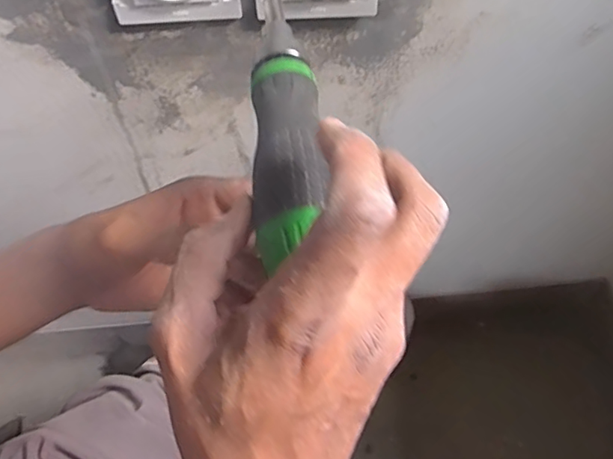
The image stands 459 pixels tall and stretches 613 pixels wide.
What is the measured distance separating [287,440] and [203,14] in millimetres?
288

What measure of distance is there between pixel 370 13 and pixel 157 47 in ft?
0.510

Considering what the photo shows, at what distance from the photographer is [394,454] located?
0.778 m

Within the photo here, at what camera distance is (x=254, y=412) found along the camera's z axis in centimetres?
18.1

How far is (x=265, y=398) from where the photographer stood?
0.589ft

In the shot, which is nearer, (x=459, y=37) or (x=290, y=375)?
(x=290, y=375)

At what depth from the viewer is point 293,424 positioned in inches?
7.15

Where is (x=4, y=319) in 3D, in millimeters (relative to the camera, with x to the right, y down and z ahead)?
(-181, 53, 333)

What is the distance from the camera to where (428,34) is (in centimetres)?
38.9

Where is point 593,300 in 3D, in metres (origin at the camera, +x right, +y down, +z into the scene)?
(0.473, 0.116, 0.869)

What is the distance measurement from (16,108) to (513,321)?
823 mm

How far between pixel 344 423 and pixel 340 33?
0.941 feet

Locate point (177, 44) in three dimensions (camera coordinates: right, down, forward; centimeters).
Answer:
(-9.4, -13.5, 38.4)

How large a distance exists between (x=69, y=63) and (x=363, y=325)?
0.327 metres

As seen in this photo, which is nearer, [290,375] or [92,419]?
[290,375]

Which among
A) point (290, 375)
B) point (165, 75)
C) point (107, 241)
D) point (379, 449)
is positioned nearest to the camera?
point (290, 375)

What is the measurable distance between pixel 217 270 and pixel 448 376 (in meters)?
0.822

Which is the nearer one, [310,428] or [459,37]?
[310,428]

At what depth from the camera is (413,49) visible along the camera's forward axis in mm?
402

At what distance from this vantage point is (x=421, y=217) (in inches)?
7.18

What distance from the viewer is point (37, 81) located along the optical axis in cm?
40.3

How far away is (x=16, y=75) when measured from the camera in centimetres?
39.9

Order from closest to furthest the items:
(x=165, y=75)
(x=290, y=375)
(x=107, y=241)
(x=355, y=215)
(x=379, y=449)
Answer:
(x=355, y=215) < (x=290, y=375) < (x=107, y=241) < (x=165, y=75) < (x=379, y=449)
